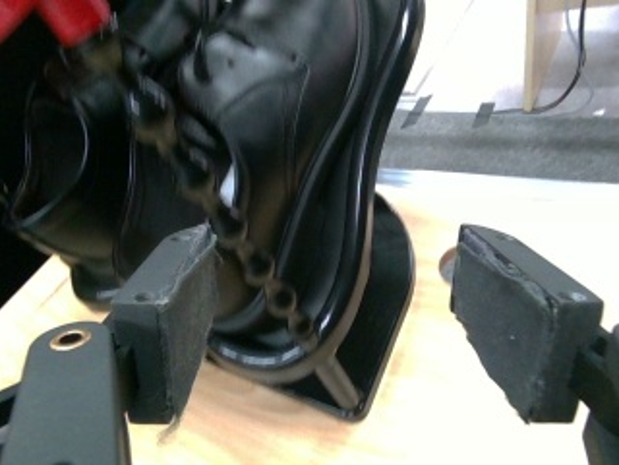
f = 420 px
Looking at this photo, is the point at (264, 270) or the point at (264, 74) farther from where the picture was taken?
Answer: The point at (264, 74)
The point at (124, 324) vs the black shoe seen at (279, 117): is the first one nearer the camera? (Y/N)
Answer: Y
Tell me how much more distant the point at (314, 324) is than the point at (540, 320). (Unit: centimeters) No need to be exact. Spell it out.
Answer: Seventeen centimetres
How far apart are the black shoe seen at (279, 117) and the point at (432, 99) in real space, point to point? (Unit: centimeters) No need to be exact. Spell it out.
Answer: One hundred sixty-one centimetres
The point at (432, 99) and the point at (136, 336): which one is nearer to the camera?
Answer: The point at (136, 336)
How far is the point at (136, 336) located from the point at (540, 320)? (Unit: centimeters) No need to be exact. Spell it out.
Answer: Seven centimetres
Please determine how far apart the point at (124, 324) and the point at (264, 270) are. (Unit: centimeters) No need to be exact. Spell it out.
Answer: Twelve centimetres
